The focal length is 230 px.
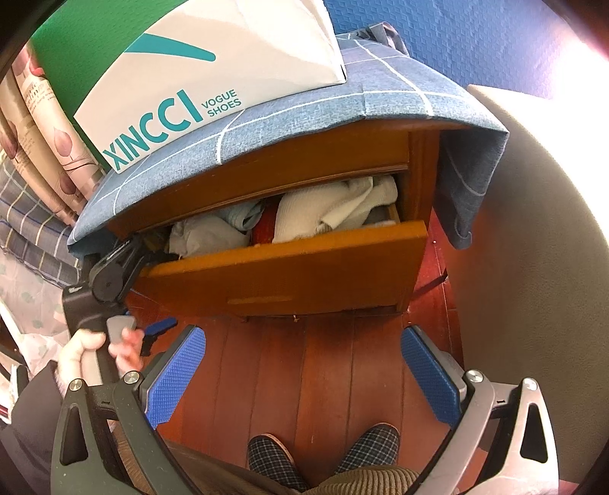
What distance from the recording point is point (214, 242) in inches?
11.89

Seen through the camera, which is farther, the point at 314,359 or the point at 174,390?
the point at 314,359

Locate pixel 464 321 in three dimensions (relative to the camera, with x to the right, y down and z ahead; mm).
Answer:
(277, 107, 324)

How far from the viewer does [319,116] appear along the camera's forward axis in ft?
0.347

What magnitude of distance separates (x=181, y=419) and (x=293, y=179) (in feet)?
2.306

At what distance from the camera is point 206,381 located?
0.539 metres

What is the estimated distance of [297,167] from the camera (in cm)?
19.4

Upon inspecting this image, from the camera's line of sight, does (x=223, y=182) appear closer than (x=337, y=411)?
Yes

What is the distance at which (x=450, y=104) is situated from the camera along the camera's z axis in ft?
0.290

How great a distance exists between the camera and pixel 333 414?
0.421 meters

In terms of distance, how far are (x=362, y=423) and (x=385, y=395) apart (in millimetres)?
78

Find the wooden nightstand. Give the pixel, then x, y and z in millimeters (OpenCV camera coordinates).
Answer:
[419,168], at (100, -79, 176)

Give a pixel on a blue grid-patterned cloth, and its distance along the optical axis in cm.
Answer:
(305, 126), 10.8 cm

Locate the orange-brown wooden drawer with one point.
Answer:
(289, 267)

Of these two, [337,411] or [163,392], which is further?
[337,411]

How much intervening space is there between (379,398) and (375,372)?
6.1 cm

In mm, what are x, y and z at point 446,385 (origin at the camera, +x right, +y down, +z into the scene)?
(48, 43, 60)

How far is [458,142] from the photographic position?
0.136 m

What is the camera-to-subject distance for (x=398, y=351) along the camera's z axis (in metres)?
0.455

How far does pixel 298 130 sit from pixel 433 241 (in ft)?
1.869
